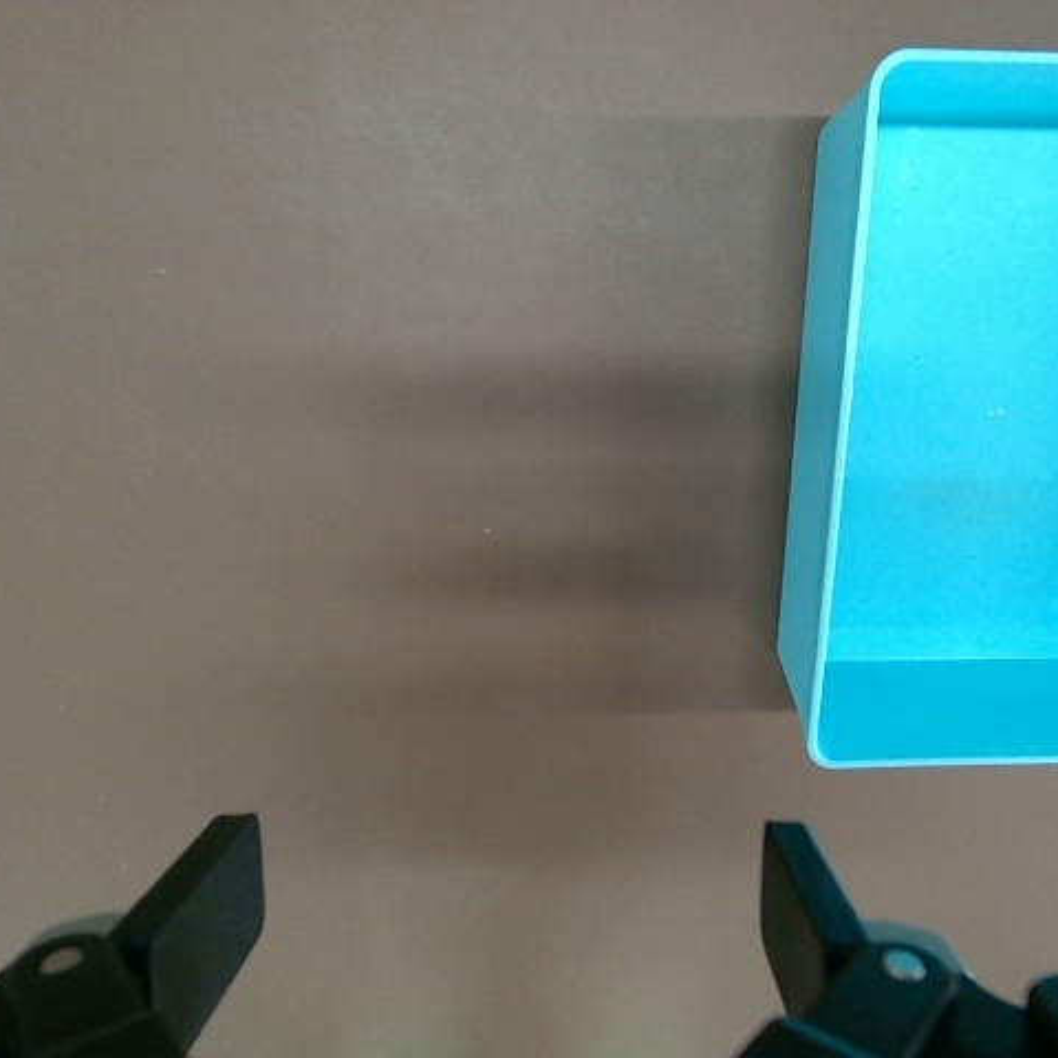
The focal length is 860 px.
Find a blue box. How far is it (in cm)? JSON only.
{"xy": [1028, 578], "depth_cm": 50.8}
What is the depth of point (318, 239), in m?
0.44
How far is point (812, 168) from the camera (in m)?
0.44
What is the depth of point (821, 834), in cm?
55.6
